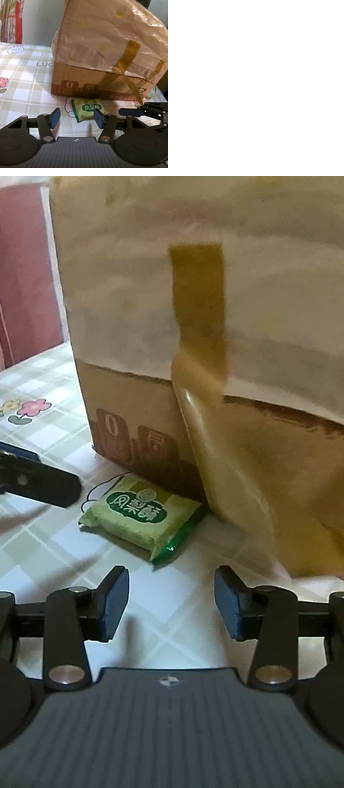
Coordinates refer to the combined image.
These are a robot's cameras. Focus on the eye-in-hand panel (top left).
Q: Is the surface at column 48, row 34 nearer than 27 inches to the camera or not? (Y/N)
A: N.
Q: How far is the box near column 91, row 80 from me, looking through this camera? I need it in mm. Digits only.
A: 184
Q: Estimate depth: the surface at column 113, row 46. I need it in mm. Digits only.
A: 136
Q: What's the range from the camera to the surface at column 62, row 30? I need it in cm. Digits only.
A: 11.3
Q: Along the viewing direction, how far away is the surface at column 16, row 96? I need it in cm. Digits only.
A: 16.8
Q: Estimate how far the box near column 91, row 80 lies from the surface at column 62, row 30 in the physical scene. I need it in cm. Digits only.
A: 10.5
